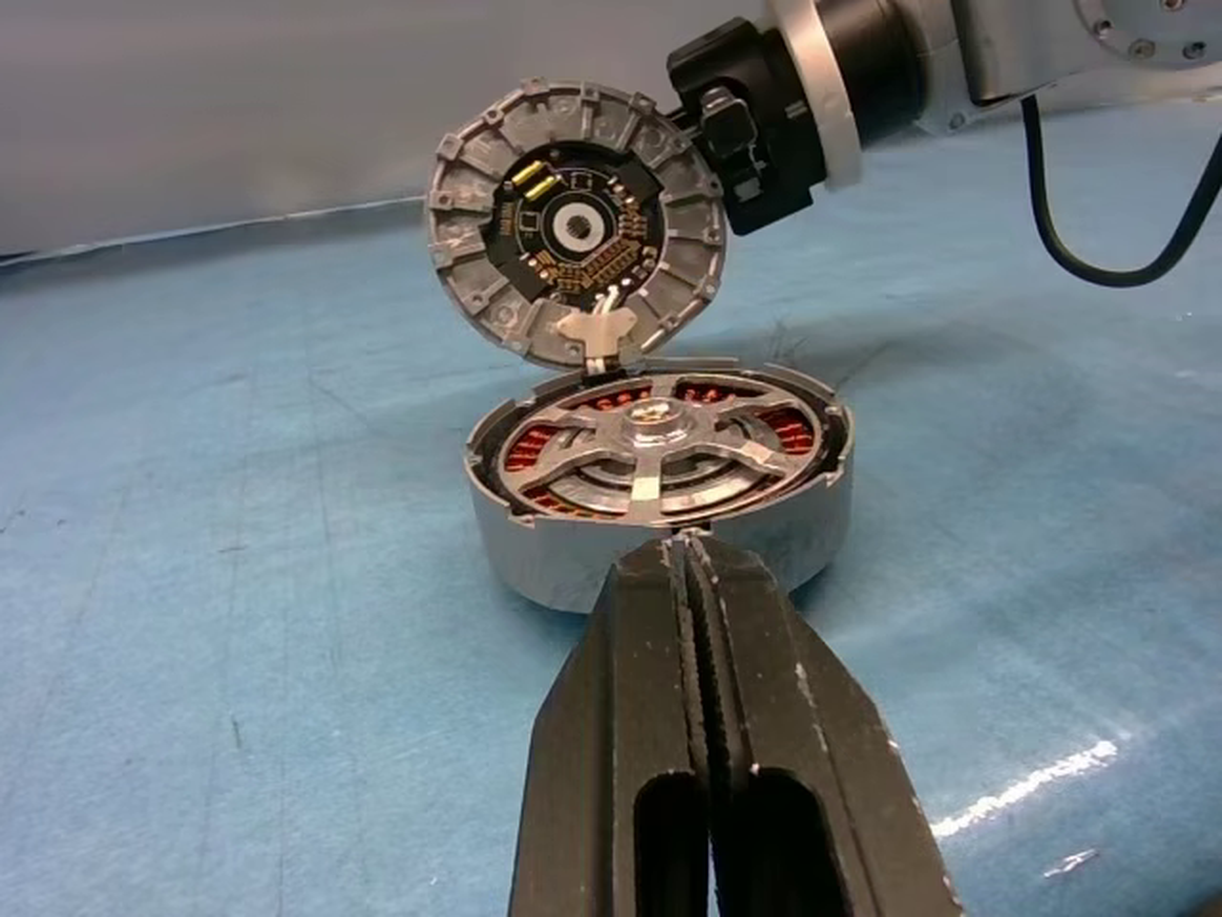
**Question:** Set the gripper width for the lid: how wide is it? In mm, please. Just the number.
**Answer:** 84

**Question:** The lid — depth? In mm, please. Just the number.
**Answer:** 223

